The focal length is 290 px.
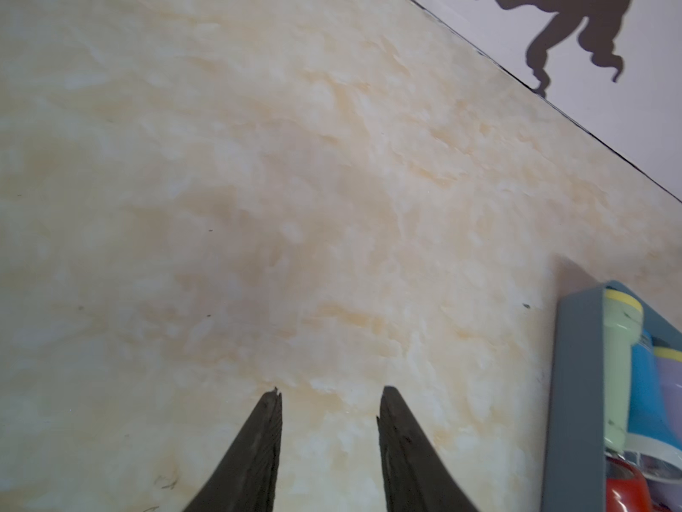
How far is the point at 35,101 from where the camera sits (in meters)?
0.15

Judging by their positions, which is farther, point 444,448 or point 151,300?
point 444,448

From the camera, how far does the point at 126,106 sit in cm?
17.2

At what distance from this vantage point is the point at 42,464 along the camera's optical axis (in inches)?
4.70

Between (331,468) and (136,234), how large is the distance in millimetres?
167

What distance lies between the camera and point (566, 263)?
0.32m

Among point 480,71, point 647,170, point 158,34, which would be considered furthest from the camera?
point 647,170

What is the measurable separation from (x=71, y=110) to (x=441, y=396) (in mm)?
293

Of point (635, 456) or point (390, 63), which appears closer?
point (635, 456)

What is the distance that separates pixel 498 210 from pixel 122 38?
340 millimetres

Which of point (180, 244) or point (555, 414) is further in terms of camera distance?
point (555, 414)

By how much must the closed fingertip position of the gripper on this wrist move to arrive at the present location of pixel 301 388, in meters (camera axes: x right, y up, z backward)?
(-0.019, -0.026, -0.075)

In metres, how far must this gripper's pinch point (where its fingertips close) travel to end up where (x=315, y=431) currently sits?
0.09

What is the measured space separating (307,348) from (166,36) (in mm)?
230

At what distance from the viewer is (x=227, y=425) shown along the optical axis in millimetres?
152

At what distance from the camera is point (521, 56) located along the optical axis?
0.40m

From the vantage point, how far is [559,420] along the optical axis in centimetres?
24.0

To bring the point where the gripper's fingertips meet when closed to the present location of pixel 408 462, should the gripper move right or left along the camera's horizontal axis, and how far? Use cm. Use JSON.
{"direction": "right", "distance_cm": 2.0}

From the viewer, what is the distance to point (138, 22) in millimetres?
190

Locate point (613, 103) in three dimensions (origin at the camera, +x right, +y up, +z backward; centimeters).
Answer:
(39.6, 20.8, -43.3)

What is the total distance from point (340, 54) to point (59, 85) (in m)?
0.21

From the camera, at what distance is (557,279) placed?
11.88 inches

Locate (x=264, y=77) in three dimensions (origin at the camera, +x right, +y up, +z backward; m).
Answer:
(-0.062, 0.134, -0.222)

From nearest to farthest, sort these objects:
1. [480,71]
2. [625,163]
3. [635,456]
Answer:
[635,456]
[480,71]
[625,163]

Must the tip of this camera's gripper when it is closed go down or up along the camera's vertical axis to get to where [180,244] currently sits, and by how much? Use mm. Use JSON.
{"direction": "up", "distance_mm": 54}

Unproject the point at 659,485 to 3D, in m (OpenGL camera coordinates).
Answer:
(0.232, -0.157, -0.228)

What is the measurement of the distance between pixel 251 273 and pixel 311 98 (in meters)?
0.15
